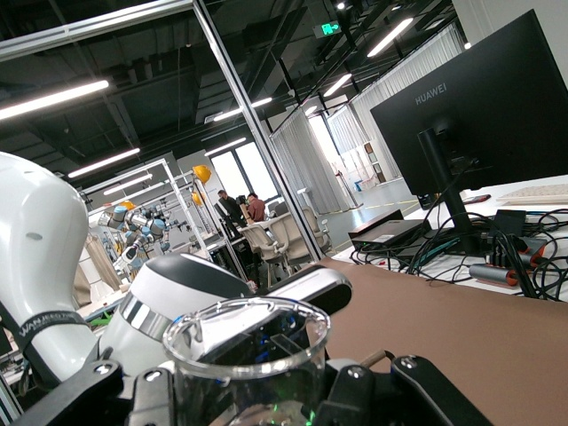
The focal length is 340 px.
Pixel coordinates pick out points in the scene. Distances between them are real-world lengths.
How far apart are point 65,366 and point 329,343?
527 mm

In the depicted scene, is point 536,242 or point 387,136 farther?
point 387,136

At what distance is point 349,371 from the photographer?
4.41 inches

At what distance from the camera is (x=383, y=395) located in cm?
10.0

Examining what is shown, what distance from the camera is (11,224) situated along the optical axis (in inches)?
13.99

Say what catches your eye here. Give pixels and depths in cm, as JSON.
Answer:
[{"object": "cup", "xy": [247, 355], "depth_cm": 12.5}]

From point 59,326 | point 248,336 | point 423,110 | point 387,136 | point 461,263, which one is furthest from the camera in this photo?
point 387,136

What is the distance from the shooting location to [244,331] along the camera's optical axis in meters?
0.130

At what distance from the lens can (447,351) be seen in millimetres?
533

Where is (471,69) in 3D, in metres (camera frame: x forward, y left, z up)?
(0.737, -0.402, 0.314)

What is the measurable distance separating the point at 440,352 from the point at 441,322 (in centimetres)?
9.1

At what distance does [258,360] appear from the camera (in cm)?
12.5

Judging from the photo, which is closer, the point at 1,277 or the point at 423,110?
the point at 1,277

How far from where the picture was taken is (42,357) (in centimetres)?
30.1

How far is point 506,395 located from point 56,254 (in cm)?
55.0

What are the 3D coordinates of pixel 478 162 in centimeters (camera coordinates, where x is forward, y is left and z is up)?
(82.8, -46.8, 12.5)

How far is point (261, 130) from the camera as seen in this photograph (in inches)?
53.83

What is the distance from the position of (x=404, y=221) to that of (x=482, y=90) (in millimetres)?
589
